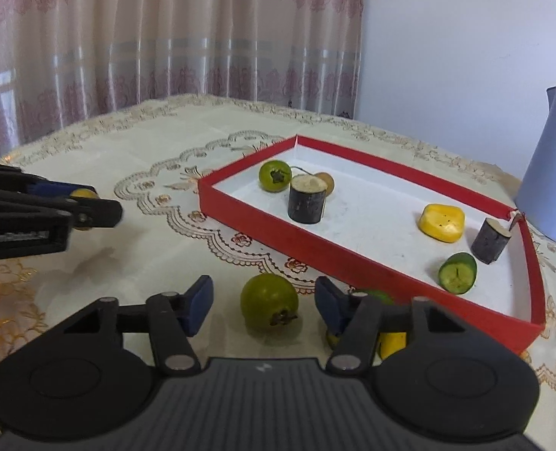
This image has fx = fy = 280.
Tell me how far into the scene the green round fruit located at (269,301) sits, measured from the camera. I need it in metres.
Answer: Somewhere near 0.154 m.
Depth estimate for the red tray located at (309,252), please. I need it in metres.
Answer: Looks like 0.206 m.
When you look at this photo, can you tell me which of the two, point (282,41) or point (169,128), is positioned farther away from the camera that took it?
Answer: Point (282,41) is the farther one.
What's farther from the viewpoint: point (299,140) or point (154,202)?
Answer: Point (299,140) is more distant.
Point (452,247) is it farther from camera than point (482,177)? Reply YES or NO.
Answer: NO.
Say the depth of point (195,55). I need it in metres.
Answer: About 0.816 m from the camera.
